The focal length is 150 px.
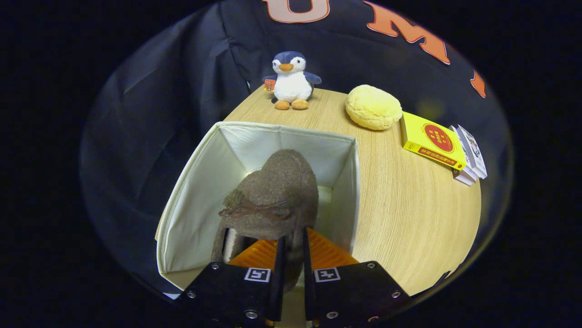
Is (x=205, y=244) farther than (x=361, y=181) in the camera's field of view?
No

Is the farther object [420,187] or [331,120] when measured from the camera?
[331,120]

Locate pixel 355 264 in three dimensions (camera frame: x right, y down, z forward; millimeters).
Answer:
(36, 64, 65)

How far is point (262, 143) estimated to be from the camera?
0.22m

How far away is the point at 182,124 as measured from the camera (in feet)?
1.92

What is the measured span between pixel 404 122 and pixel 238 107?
0.60m

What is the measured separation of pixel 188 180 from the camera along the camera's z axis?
0.564 feet

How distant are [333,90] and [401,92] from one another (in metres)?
0.31

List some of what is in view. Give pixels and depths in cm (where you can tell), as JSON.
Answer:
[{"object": "brown felt shoe", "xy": [273, 191]}, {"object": "round yellow bun-like cushion", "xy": [373, 107], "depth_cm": 31.8}, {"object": "plush penguin", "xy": [292, 79], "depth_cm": 37.2}, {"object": "thin brown lace bow", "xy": [252, 210]}, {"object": "yellow box", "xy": [432, 142]}, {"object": "storage box", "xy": [195, 191], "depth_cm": 18.5}]

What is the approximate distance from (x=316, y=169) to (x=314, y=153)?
0.04 m

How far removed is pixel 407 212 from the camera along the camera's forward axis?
0.26m

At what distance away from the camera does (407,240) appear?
226mm

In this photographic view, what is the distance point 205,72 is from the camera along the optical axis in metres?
0.49

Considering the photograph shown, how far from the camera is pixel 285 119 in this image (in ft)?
1.43

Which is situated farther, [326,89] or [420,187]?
[326,89]

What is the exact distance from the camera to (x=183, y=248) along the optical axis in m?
0.14

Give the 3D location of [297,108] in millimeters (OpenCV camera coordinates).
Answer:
(7, -233, 458)
